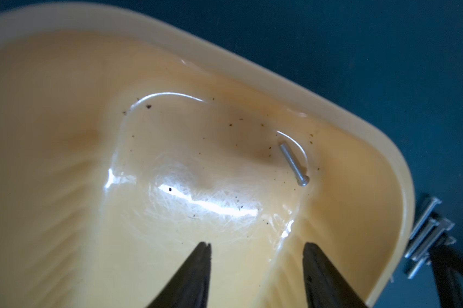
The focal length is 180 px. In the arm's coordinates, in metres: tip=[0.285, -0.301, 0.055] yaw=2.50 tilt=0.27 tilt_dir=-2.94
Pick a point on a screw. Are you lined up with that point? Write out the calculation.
Screw: pixel (302, 179)
Going straight down, the gripper lands at: (247, 208)
Offset right in the picture ≈ 0.040 m
Offset up in the picture ≈ 0.020 m
Picture right, in the arm's axes = (cos(yaw), sin(yaw)) = (cos(2.50), sin(2.50)) = (-0.801, 0.598)
Picture up, in the arm's axes = (-sin(yaw), cos(yaw)) = (-0.598, -0.801)
Move = offset right × picture right + offset up × picture up = 0.040 × (-0.801, 0.598) + 0.020 × (-0.598, -0.801) = (-0.044, 0.008) m
Goal = tip + move = (0.285, -0.301) + (-0.044, 0.008) = (0.241, -0.293) m
Length of the move = √((-0.044)² + 0.008²) = 0.045 m
Lined up (within 0.02 m)? 0.045 ≥ 0.02, so no
